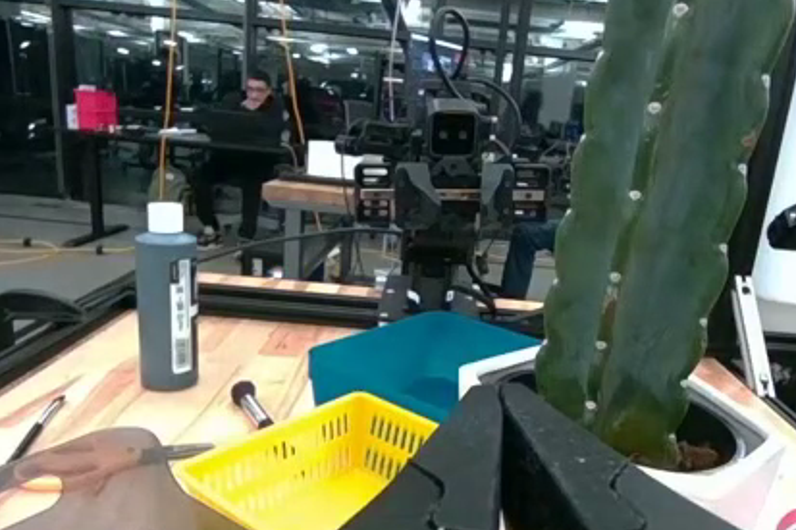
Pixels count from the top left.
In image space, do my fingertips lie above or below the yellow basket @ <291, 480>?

Above

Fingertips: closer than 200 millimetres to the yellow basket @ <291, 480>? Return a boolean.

False

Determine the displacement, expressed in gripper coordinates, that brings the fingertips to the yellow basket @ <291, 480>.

Left by 113 millimetres, down by 193 millimetres, forward by 250 millimetres

